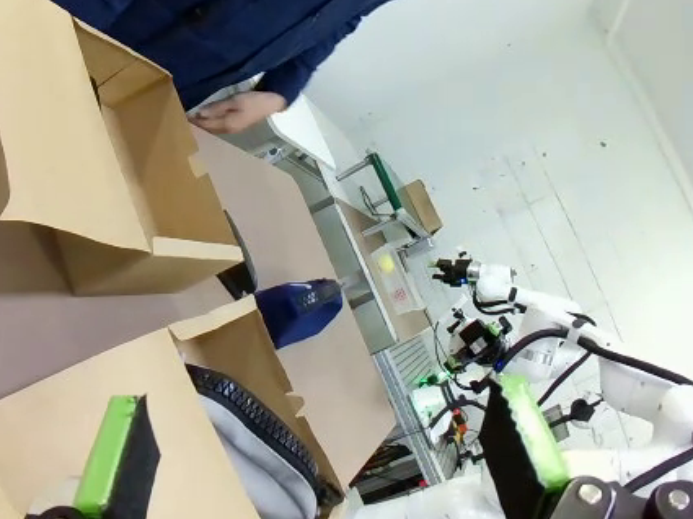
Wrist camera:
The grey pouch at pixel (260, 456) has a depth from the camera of 0.5 metres.
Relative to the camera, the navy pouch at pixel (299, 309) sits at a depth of 0.8 metres.
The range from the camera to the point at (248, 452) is 0.5 metres.
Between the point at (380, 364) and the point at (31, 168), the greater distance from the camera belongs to the point at (380, 364).
